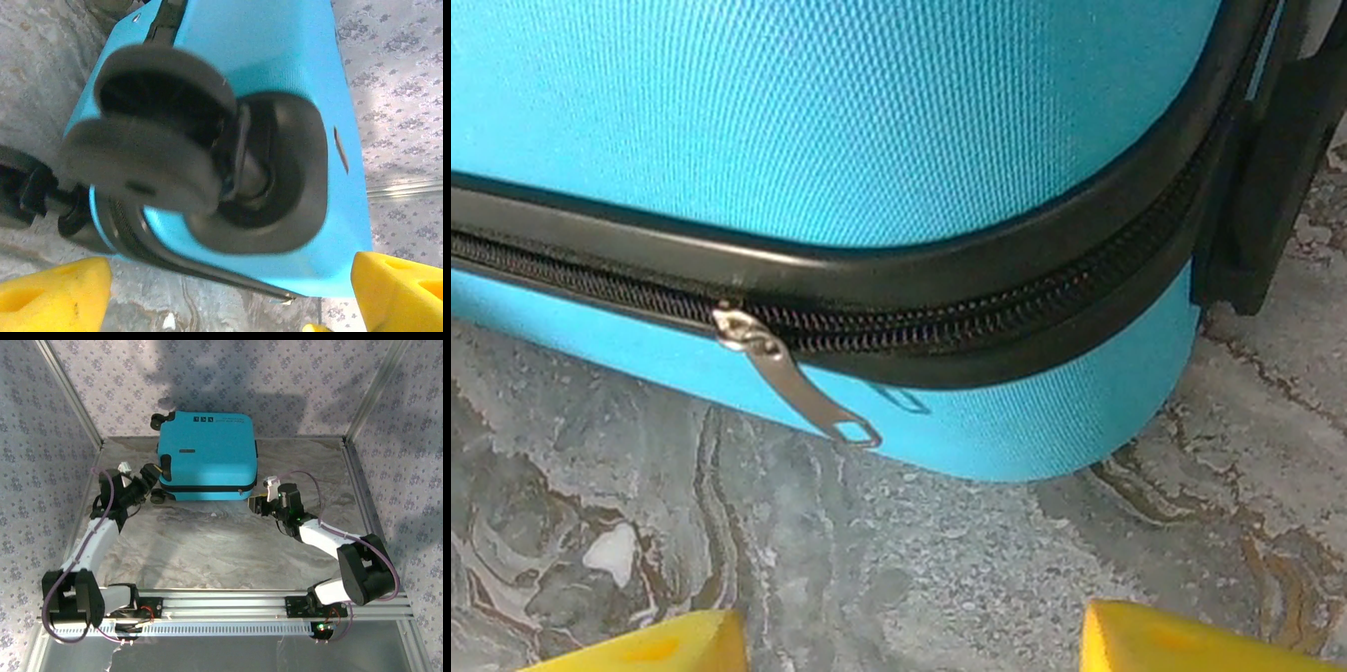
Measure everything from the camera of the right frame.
<question>In the wrist camera image, what side-to-side and up-down translation aligns the tool tip with the luggage @ (781, 47)?
(A) 0.015 m to the left, 0.065 m up
(B) 0.015 m to the left, 0.065 m down</question>
<answer>(A)</answer>
<question>if the hand moves 0.01 m straight ahead, does it still fall short of the luggage @ (781, 47)
(A) No
(B) Yes</question>
<answer>(B)</answer>
